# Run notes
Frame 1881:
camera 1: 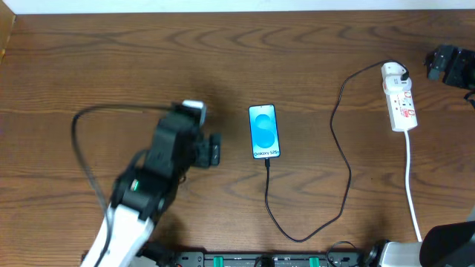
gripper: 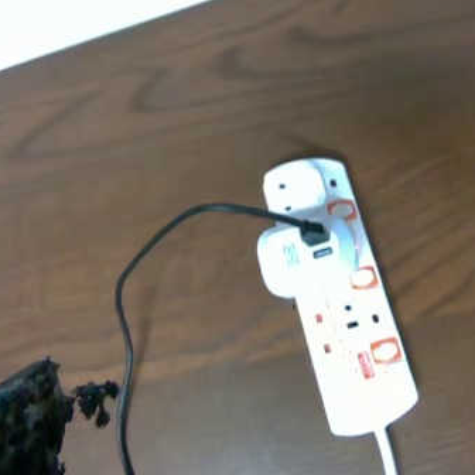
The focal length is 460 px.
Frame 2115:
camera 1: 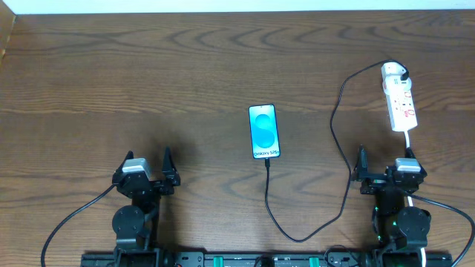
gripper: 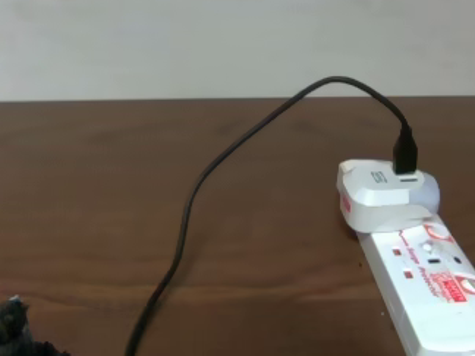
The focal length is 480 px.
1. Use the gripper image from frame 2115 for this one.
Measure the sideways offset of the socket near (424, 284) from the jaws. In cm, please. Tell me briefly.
My estimate is 10.5 cm to the right.
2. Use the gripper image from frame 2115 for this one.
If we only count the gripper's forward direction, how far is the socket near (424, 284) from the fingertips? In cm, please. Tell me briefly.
I'd say 17.7 cm.
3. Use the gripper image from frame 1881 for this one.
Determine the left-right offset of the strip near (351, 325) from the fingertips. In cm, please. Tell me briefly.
5.4 cm to the right.
